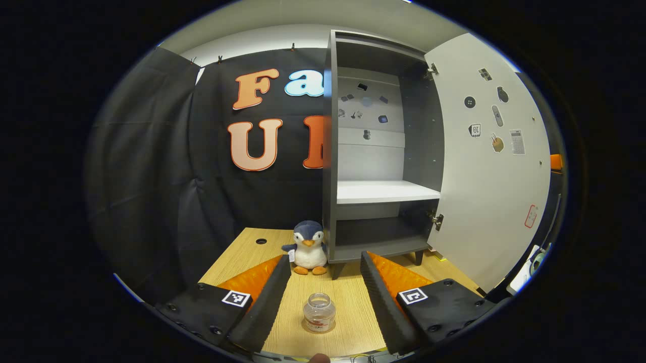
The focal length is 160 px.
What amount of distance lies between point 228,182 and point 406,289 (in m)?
0.963

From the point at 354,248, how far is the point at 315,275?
19.7 centimetres

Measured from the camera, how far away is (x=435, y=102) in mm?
391

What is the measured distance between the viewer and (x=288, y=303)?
350 mm

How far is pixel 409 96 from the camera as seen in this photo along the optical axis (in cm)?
55.0

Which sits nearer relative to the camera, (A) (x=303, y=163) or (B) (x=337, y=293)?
(B) (x=337, y=293)

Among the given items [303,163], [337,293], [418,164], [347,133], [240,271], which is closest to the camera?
[337,293]

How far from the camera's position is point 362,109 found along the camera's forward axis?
63.2 cm

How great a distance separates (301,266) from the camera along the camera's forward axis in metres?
0.518

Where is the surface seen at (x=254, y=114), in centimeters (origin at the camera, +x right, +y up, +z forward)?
(-37.7, 44.7, 77.1)

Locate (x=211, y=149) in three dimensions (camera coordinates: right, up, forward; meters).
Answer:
(-0.660, 0.234, 0.785)

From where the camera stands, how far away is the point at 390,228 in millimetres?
572

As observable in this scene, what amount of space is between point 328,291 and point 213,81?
4.723 feet

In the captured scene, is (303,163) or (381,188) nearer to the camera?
(381,188)

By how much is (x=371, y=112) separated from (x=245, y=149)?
67.6cm

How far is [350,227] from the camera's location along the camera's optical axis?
1.972 feet

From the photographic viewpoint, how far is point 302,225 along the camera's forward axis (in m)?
0.494
